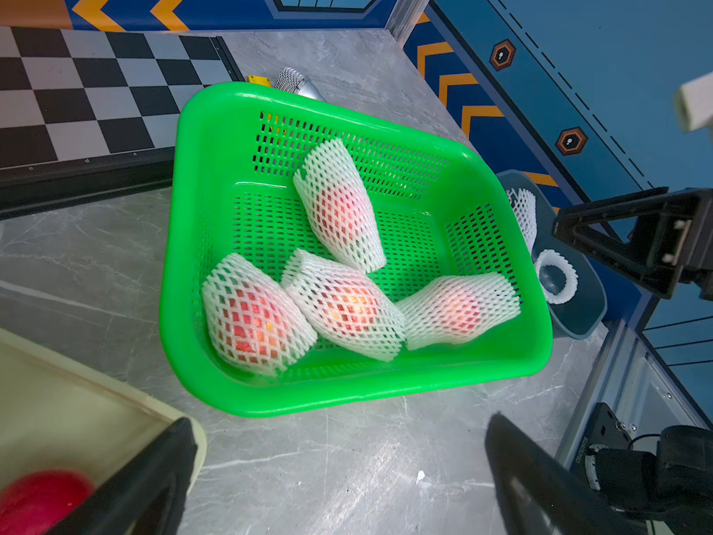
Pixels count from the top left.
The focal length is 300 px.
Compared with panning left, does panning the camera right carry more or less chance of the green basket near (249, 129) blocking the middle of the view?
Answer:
Less
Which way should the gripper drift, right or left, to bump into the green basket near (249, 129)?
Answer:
Left
